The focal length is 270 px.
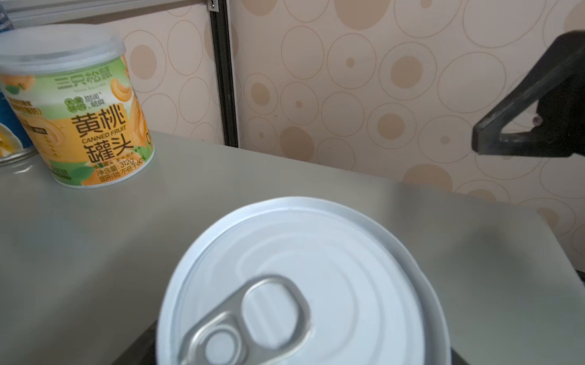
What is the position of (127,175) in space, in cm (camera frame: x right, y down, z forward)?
(-12.7, -0.5, 20.5)

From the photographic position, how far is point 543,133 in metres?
0.167

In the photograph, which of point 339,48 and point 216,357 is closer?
point 216,357

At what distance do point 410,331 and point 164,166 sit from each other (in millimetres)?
206

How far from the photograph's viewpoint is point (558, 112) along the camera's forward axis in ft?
0.526

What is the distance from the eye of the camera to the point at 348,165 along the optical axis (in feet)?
2.307

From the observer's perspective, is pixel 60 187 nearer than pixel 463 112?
Yes

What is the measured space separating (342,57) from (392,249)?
0.556 meters

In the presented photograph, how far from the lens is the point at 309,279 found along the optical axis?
77 millimetres

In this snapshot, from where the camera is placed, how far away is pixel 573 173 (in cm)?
50.0

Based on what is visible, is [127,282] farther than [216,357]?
Yes

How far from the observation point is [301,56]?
0.602 meters

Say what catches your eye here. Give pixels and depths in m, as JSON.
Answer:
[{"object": "pale blue can", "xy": [303, 312], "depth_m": 0.071}]

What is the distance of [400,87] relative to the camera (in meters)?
0.548

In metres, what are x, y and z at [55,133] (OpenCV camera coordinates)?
(-0.150, -0.029, 0.167)

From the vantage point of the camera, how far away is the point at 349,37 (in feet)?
1.770

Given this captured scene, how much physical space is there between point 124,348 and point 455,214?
0.206 meters

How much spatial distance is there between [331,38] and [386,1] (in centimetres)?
11.9
